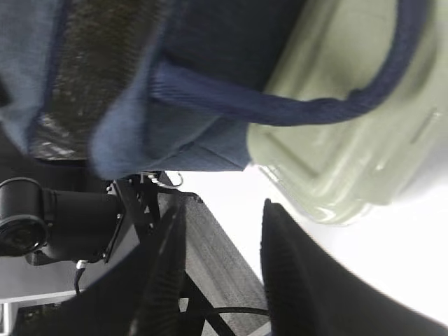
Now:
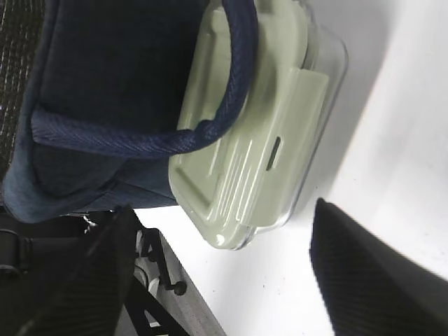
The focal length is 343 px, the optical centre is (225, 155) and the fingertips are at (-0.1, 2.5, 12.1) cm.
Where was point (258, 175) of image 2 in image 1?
[399, 147]
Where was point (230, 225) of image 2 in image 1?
[346, 201]
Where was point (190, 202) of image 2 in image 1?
[287, 171]
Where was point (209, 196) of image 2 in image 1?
[317, 167]
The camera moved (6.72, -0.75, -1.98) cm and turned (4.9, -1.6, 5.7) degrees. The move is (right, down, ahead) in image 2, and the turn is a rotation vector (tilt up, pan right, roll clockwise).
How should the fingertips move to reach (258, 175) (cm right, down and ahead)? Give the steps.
Same point in image 1: (399, 147)
Lens distortion: small
Without the rotation = (399, 147) rotated by (-4.9, 1.6, -5.7) degrees = (411, 158)
Parallax in x = 411 − 258 = 153 px
Pixels from centre = 411 − 225 = 186 px
Depth = (focal length × move right − pixels from centre × move ahead) / parallax = (343 × 6.72 − 186 × (-1.98)) / 153 = (2304.96 − (-368.28)) / 153 = 2673.24 / 153 = 17.5 cm
Right of the camera = (x − centre x) × depth / focal length = (258 − 225) × 17.5 / 343 = 1.7 cm
Down from the camera = (y − centre y) × depth / focal length = (175 − 155) × 17.5 / 343 = 1.0 cm
From the fingertips = (right, down, depth) − fingertips = (1.7, 1.0, 17.5) − (-0.1, 2.5, 12.1) = (1.8, -1.5, 5.4) cm
Between the fingers? no
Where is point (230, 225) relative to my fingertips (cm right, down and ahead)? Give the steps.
Same point in image 1: (346, 201)
Lens distortion: small
Without the rotation = (346, 201) rotated by (-4.9, 1.6, -5.7) degrees = (364, 219)
Parallax in x = 364 − 230 = 134 px
Pixels from centre = 364 − 225 = 139 px
Depth = (focal length × move right − pixels from centre × move ahead) / parallax = (343 × 6.72 − 139 × (-1.98)) / 134 = (2304.96 − (-275.22)) / 134 = 2580.18 / 134 = 19.3 cm
Right of the camera = (x − centre x) × depth / focal length = (230 − 225) × 19.3 / 343 = 0.3 cm
Down from the camera = (y − centre y) × depth / focal length = (225 − 155) × 19.3 / 343 = 3.9 cm
From the fingertips = (right, down, depth) − fingertips = (0.3, 3.9, 19.3) − (-0.1, 2.5, 12.1) = (0.4, 1.4, 7.2) cm
Between the fingers? no
